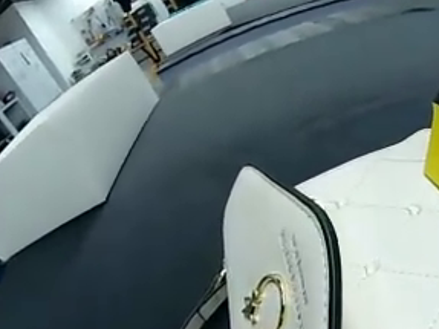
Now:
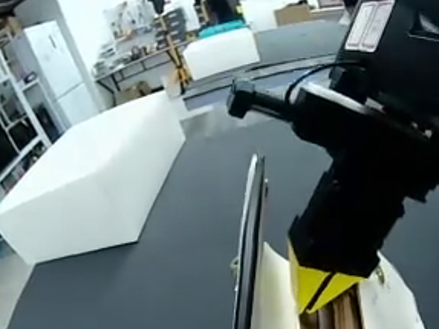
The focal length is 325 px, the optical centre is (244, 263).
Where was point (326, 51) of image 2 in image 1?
[300, 2]
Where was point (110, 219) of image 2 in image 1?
[77, 185]
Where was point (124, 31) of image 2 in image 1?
[96, 36]
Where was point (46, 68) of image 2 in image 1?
[23, 85]
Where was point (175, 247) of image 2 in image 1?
[147, 196]
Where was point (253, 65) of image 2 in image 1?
[225, 28]
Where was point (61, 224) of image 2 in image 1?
[24, 201]
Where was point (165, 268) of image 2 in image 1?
[137, 220]
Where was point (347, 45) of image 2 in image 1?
moved
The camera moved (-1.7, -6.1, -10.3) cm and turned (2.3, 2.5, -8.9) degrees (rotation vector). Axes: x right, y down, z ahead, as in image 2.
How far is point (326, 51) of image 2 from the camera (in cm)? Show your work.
Match in image 1: (300, 2)
Lens distortion: too large to triangulate
Depth by eye ≈ 117.5 cm
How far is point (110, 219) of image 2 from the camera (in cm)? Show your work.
Match in image 1: (77, 185)
Lens distortion: too large to triangulate
Depth by eye ≈ 48.9 cm
